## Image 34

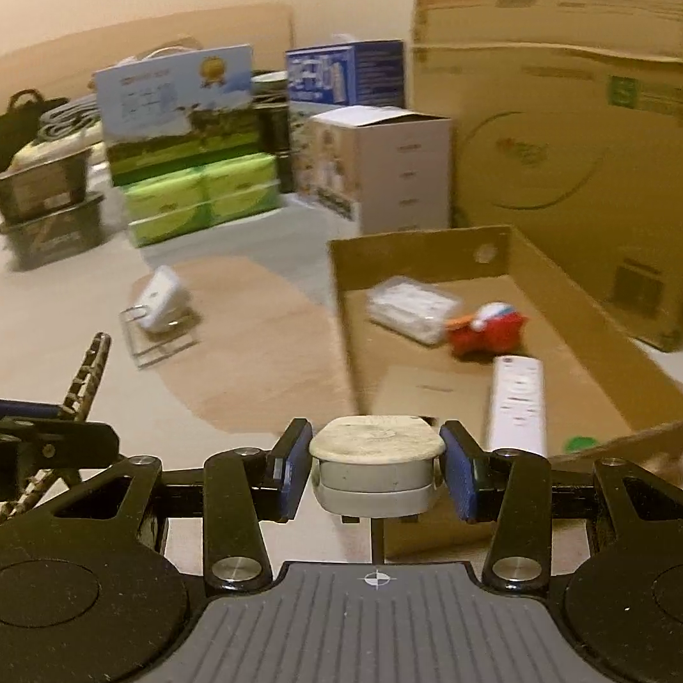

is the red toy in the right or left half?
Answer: Right
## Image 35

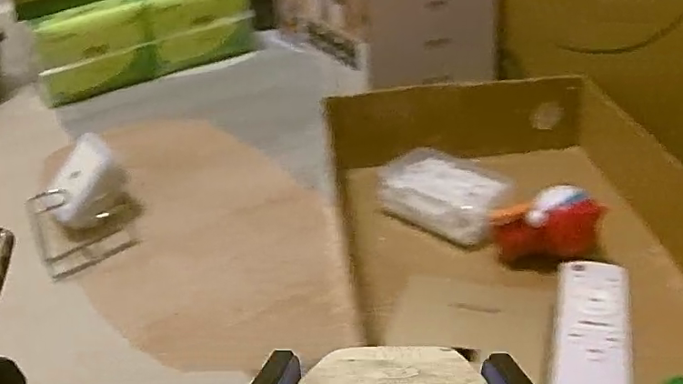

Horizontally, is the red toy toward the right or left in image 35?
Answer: Right
